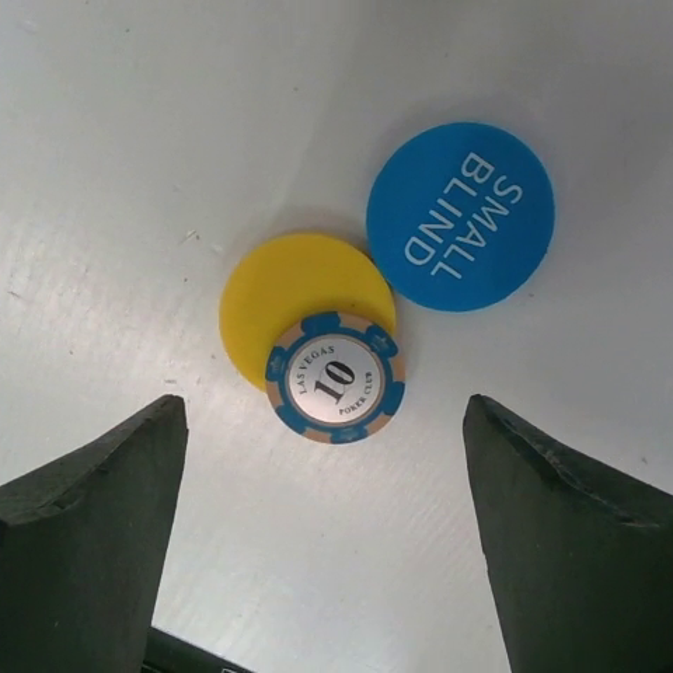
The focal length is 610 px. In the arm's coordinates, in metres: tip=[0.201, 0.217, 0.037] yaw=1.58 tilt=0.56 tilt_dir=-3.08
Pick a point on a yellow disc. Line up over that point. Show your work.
Yellow disc: pixel (303, 276)
Spot straight below the gripper: (328, 371)
Offset right in the image ≈ -0.007 m
Offset up in the image ≈ 0.026 m
Image right, in the arm's axes = (cos(yaw), sin(yaw)) = (cos(1.58), sin(1.58)) = (-0.009, 1.000)
Image up, in the arm's axes = (-sin(yaw), cos(yaw)) = (-1.000, -0.009)
Move = offset right × image right + offset up × image up = -0.007 × (-0.009, 1.000) + 0.026 × (-1.000, -0.009) = (-0.026, -0.007) m
New position = tip + move = (0.201, 0.217) + (-0.026, -0.007) = (0.175, 0.210) m
Distance to move = √((-0.026)² + (-0.007)²) = 0.027 m
Lined up before the move (within 0.02 m)? 0.027 ≥ 0.02, so no
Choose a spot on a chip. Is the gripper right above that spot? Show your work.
Chip: pixel (337, 365)
Spot straight below the gripper: (328, 371)
Offset right in the image ≈ 0.002 m
Offset up in the image ≈ 0.002 m
Image right, in the arm's axes = (cos(yaw), sin(yaw)) = (cos(1.58), sin(1.58)) = (-0.009, 1.000)
Image up, in the arm's axes = (-sin(yaw), cos(yaw)) = (-1.000, -0.009)
Move = offset right × image right + offset up × image up = 0.002 × (-0.009, 1.000) + 0.002 × (-1.000, -0.009) = (-0.002, 0.002) m
New position = tip + move = (0.201, 0.217) + (-0.002, 0.002) = (0.199, 0.219) m
Distance to move = √((-0.002)² + 0.002²) = 0.003 m
Lined up (within 0.02 m)? 0.003 < 0.02, so yes
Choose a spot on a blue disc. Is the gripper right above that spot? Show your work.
Blue disc: pixel (460, 202)
Spot straight below the gripper: (328, 371)
Offset right in the image ≈ 0.034 m
Offset up in the image ≈ 0.046 m
Image right, in the arm's axes = (cos(yaw), sin(yaw)) = (cos(1.58), sin(1.58)) = (-0.009, 1.000)
Image up, in the arm's axes = (-sin(yaw), cos(yaw)) = (-1.000, -0.009)
Move = offset right × image right + offset up × image up = 0.034 × (-0.009, 1.000) + 0.046 × (-1.000, -0.009) = (-0.046, 0.034) m
New position = tip + move = (0.201, 0.217) + (-0.046, 0.034) = (0.155, 0.251) m
Distance to move = √((-0.046)² + 0.034²) = 0.057 m
Lined up (within 0.02 m)? 0.057 ≥ 0.02, so no
